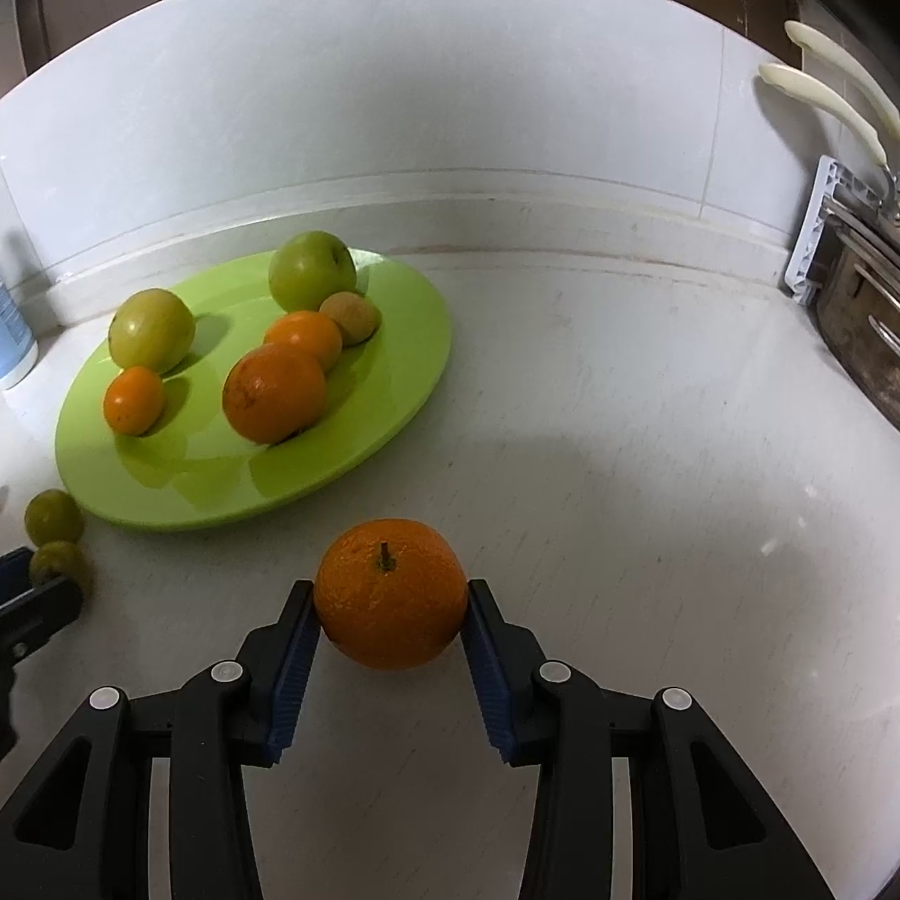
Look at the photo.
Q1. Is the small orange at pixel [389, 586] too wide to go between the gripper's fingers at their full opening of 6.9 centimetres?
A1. nope

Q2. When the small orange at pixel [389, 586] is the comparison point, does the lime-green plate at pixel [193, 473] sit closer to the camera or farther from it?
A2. farther

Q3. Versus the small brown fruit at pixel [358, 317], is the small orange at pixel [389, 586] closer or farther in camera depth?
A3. closer

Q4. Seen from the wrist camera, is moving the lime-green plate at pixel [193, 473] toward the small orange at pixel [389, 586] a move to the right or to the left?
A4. right

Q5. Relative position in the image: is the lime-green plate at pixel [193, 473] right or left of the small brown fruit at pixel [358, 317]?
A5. left

